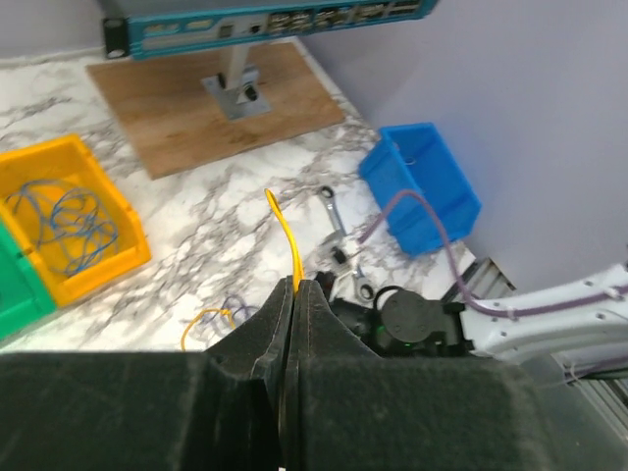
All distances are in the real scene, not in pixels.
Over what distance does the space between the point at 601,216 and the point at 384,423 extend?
81.0 cm

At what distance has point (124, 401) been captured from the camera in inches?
1.20

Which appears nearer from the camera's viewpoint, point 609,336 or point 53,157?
point 609,336

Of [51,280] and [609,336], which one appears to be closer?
[609,336]

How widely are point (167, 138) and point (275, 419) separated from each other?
2.069ft

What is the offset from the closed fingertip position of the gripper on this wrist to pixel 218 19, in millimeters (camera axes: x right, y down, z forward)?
(-89, -232, 218)

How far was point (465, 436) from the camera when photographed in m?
0.029

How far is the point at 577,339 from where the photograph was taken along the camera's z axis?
0.408 m

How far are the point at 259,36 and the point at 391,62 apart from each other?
462 mm

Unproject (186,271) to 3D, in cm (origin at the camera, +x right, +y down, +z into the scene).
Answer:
(-18.7, 4.5, 55.4)

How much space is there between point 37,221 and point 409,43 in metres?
0.707

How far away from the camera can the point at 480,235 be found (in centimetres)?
84.6

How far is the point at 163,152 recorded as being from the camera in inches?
23.77

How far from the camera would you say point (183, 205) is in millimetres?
594

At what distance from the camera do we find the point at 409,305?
0.412 metres

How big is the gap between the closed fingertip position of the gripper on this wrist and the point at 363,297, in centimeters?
51.8

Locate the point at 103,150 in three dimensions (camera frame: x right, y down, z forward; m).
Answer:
(-0.321, -0.135, 0.574)

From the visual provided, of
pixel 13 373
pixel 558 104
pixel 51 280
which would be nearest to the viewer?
pixel 13 373

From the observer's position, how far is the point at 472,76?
0.706m

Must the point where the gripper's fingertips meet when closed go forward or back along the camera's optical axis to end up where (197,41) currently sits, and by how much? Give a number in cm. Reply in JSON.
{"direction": "forward", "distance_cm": 22.9}

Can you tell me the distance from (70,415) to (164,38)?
0.397 metres

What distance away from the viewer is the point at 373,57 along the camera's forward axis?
82.3 cm

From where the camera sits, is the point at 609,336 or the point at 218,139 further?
the point at 218,139

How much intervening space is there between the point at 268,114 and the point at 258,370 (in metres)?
0.729

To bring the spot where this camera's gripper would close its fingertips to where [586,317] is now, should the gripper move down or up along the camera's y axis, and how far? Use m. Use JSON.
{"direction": "down", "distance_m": 0.056}

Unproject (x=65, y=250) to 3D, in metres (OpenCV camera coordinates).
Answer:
(-0.321, 0.013, 0.486)

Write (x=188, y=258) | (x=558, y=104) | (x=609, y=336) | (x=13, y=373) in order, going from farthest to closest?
(x=558, y=104)
(x=188, y=258)
(x=609, y=336)
(x=13, y=373)
